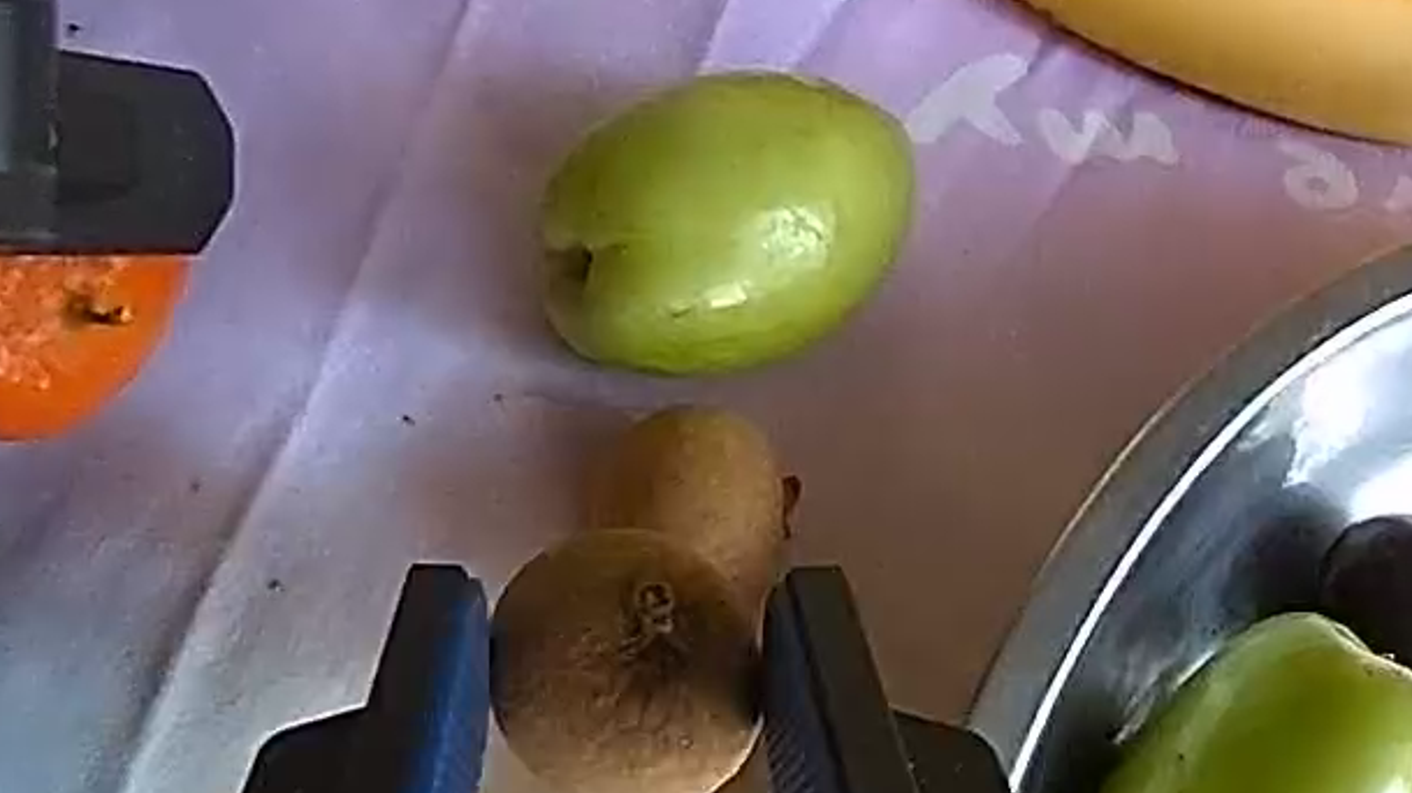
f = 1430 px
If you numbered the green pear-like fruit at (729, 214) and the dark round fruit at (1399, 580) from right to left, which would get number 1: the green pear-like fruit at (729, 214) or the dark round fruit at (1399, 580)? the dark round fruit
If the green pear-like fruit at (729, 214) is struck on the side facing away from the dark round fruit at (1399, 580), which way does it get knocked from the camera's view, left or right? right
